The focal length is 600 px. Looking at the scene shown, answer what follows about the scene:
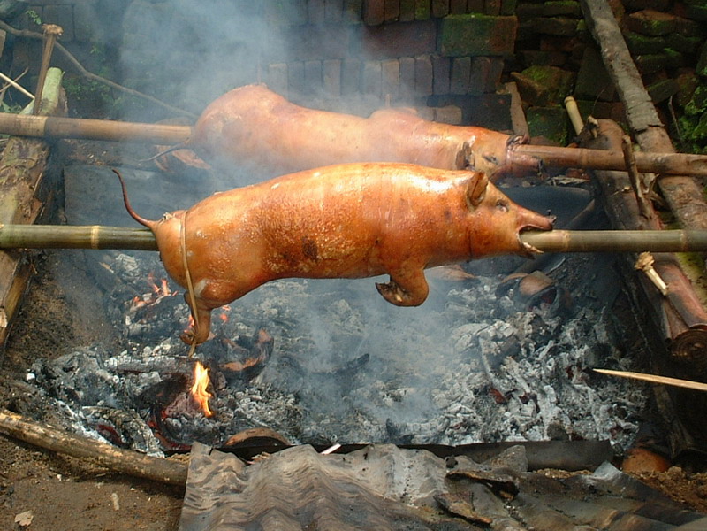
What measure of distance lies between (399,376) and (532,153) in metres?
2.06

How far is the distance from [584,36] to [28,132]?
6.19 metres

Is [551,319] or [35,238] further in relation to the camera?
[551,319]

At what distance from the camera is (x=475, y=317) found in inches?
217

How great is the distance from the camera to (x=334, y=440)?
14.6 feet

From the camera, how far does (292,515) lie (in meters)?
2.58

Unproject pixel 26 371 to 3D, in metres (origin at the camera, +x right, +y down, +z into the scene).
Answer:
(-2.37, 0.76, 4.38)

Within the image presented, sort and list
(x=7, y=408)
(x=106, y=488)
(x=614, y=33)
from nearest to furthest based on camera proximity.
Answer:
(x=106, y=488)
(x=7, y=408)
(x=614, y=33)

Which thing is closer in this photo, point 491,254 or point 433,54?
point 491,254

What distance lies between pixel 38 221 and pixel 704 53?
7633 millimetres

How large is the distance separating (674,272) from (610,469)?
5.35 ft

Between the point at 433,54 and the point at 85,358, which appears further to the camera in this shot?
the point at 433,54

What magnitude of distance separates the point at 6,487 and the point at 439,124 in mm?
3702

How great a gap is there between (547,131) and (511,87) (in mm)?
824

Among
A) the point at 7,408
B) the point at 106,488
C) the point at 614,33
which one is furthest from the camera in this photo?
the point at 614,33

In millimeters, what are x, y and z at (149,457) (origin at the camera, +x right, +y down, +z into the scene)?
(-1138, 1074, 3379)

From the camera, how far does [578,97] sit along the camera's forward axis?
761 centimetres

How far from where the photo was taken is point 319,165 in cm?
470

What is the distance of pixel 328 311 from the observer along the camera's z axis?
18.3 feet

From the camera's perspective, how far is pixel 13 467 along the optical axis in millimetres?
3500

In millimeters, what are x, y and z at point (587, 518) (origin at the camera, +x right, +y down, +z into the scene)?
(1044, 1127, 2701)

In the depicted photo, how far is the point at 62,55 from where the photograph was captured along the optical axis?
7.34m

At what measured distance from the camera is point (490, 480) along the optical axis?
2877 mm
